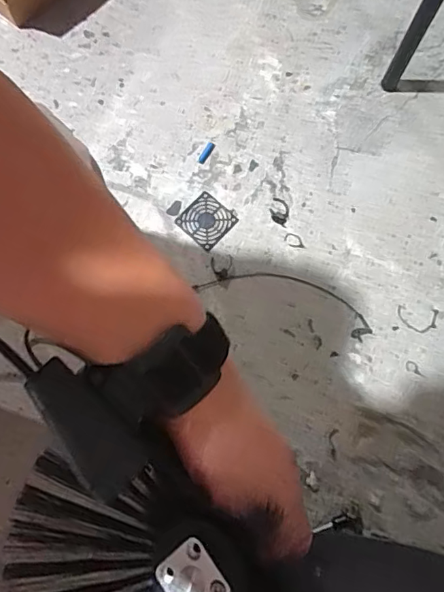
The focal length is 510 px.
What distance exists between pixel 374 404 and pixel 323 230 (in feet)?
0.701

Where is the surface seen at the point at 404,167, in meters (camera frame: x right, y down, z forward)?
(0.247, -0.177, 0.679)

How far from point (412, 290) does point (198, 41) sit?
0.462 meters

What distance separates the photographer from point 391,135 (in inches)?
27.14

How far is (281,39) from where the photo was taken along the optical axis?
71.8 cm

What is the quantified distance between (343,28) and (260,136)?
0.235 meters

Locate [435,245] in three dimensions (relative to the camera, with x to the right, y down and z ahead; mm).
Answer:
(272, -68, 654)

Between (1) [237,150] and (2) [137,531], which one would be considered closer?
(2) [137,531]

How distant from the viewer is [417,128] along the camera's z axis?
27.32 inches

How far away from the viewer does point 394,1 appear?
74.5 centimetres

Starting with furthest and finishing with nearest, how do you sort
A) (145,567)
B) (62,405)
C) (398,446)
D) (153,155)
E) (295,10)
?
(295,10)
(153,155)
(398,446)
(145,567)
(62,405)

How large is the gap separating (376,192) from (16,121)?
0.538 meters

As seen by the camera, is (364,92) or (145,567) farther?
(364,92)

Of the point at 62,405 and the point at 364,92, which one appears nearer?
the point at 62,405

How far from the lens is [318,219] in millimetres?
653

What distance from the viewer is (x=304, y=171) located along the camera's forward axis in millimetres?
669

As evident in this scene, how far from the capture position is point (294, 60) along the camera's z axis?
71.2 centimetres

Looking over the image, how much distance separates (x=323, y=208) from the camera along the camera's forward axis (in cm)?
65.7

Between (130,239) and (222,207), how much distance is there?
41.5cm

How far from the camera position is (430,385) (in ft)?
2.014

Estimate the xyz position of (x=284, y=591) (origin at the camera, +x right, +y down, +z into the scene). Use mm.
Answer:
(45, 211, 408)

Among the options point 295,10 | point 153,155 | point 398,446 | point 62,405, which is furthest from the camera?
point 295,10

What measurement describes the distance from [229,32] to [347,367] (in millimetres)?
505
